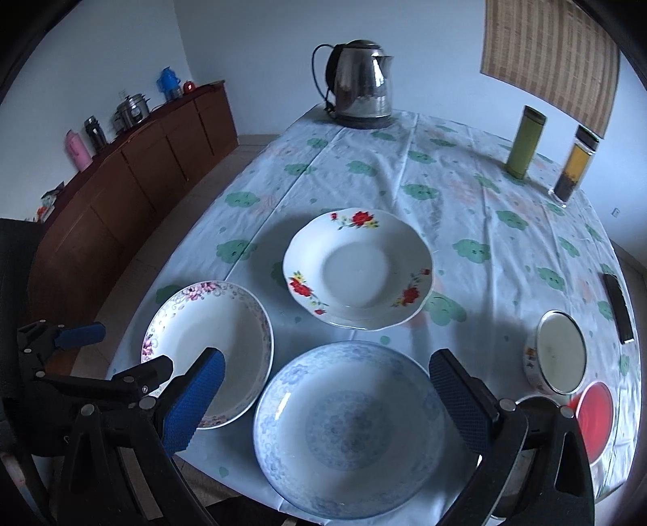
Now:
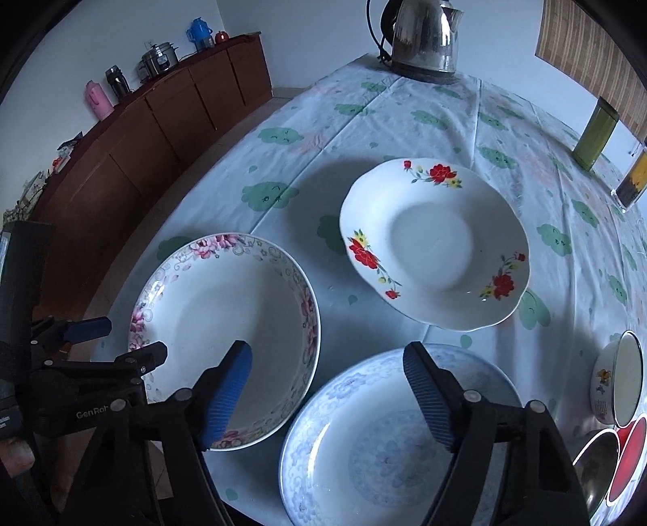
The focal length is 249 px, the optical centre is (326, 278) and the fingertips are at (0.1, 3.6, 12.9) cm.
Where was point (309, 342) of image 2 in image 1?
[267, 349]
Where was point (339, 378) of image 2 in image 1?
[286, 368]
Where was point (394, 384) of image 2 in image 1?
[330, 373]
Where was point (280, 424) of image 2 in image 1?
[251, 403]
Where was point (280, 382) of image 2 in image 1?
[250, 377]
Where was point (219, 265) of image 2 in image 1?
[204, 304]
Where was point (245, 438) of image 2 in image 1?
[230, 417]
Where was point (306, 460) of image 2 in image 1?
[273, 431]
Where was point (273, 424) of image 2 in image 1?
[247, 405]
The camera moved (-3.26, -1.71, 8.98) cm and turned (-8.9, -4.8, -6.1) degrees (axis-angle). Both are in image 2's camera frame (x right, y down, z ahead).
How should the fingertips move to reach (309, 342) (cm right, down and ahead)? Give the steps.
In image 1: (267, 349)
Lens distortion: small
Corrected for the turn = (267, 349) rotated by (8.9, 4.8, 6.1) degrees = (285, 303)
Disparity in y = 303 − 342 = -39 px
Pixels from centre = 303 − 278 = 25 px
Depth = (focal length × move down − pixels from centre × move ahead) ÷ disparity = (249 × (-1.71) − 25 × 8.98) ÷ (-39) = (-425.79 − 224.5) ÷ (-39) = -650.29 ÷ (-39) = 16.7 cm
Right of the camera = (x − centre x) × depth ÷ focal length = (309 − 326) × 16.7 ÷ 249 = -1.1 cm
Down from the camera = (y − centre y) × depth ÷ focal length = (342 − 278) × 16.7 ÷ 249 = 4.3 cm
Offset = (right, down, depth) − fingertips = (-1.1, 4.3, 16.7) − (0.1, 3.6, 12.9) = (-1.2, 0.7, 3.8) cm
Between the fingers? no
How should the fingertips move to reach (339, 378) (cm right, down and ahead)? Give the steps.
In image 1: (286, 368)
Lens distortion: small
Corrected for the turn = (286, 368) rotated by (8.9, 4.8, 6.1) degrees = (302, 322)
Disparity in y = 322 − 378 = -56 px
Pixels from centre = 322 − 278 = 44 px
Depth = (focal length × move down − pixels from centre × move ahead) ÷ disparity = (249 × (-1.71) − 44 × 8.98) ÷ (-56) = (-425.79 − 395.12) ÷ (-56) = -820.91 ÷ (-56) = 14.7 cm
Right of the camera ≈ 0.8 cm
Down from the camera ≈ 6.2 cm
Offset = (right, down, depth) − fingertips = (0.8, 6.2, 14.7) − (0.1, 3.6, 12.9) = (0.7, 2.6, 1.8) cm
Between the fingers? no
